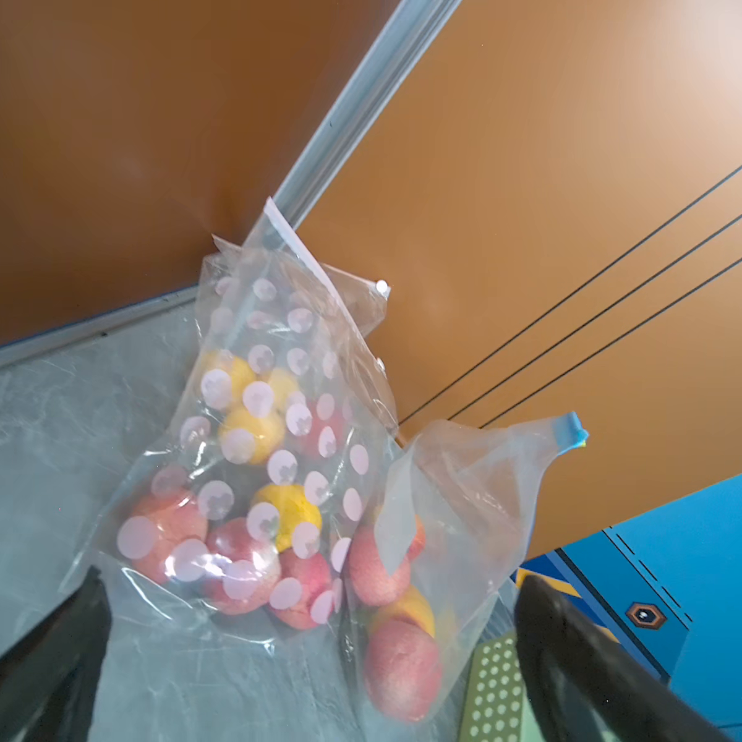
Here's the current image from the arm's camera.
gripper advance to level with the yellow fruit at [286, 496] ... 0.19 m
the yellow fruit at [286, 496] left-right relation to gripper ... left
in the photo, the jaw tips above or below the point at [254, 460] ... below
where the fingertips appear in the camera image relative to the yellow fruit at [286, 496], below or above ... below
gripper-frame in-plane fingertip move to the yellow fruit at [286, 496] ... left 0.02 m, then down 0.15 m
